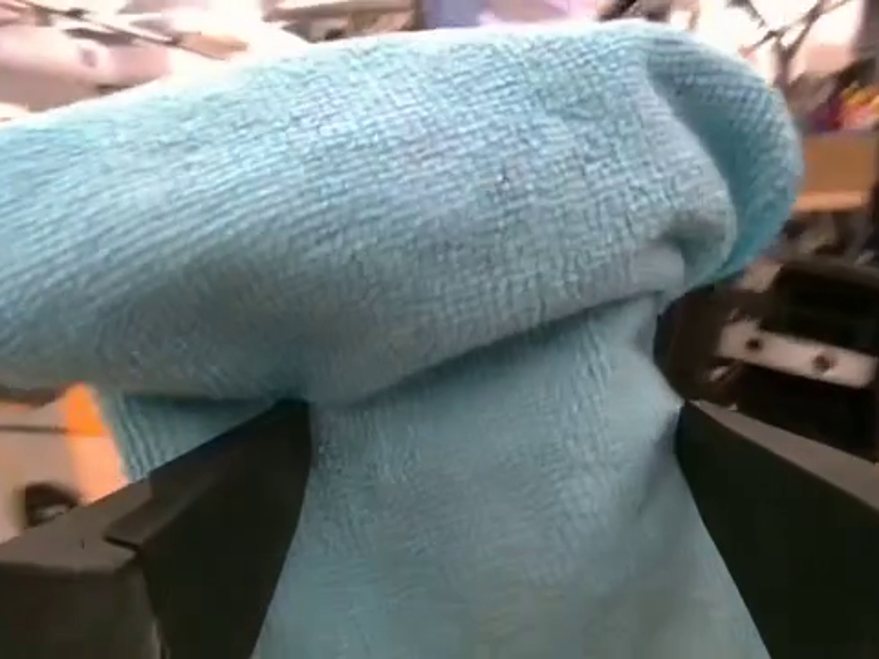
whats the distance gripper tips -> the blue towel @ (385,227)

About 48 millimetres from the blue towel @ (385,227).

